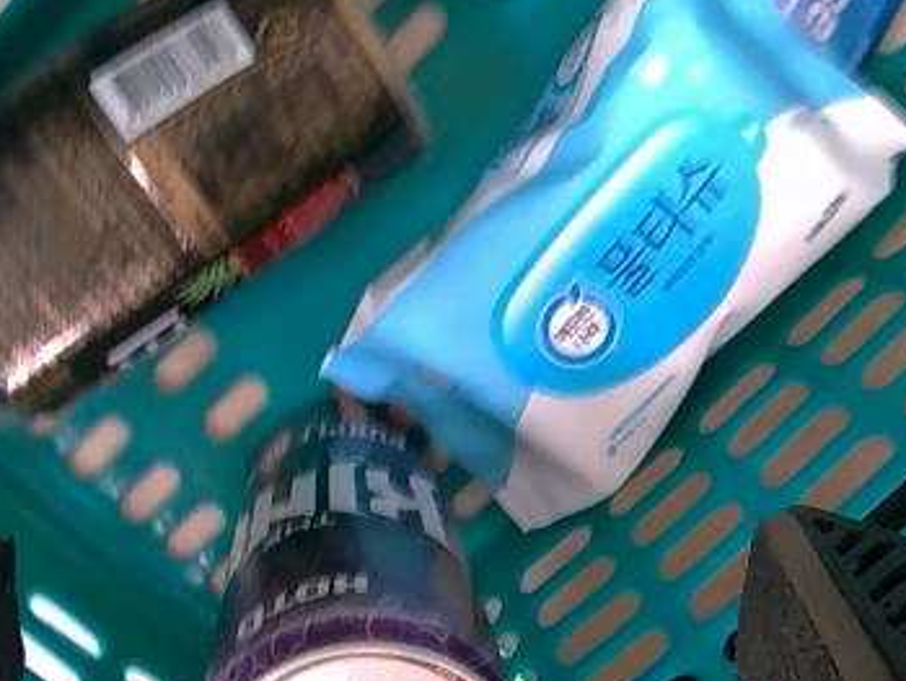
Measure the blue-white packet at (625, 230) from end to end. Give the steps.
Actual span ≈ 14.1 cm
Opposite edges: (433, 441), (801, 37)
Span in pixels = √((801 - 433)² + (441 - 37)²) = 546 px
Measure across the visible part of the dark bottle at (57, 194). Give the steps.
Actual span ≈ 6.0 cm
Opposite edges: (0, 104), (154, 347)
Span in pixels = √((154 - 0)² + (347 - 104)²) = 288 px
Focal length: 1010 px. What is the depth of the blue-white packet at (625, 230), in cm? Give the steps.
Distance from the camera = focal length × actual span / span in pixels = 1010 × 14.1 / 546 = 26.1 cm
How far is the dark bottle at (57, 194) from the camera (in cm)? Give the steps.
Distance from the camera = focal length × actual span / span in pixels = 1010 × 6.0 / 288 = 21.0 cm
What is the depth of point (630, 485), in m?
0.283
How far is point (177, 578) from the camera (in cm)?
31.1
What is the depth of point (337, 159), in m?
0.224
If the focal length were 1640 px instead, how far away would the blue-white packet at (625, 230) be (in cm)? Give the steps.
Distance from the camera = focal length × actual span / span in pixels = 1640 × 14.1 / 546 = 42.4 cm
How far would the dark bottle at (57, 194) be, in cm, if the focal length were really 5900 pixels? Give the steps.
Distance from the camera = focal length × actual span / span in pixels = 5900 × 6.0 / 288 = 122.9 cm
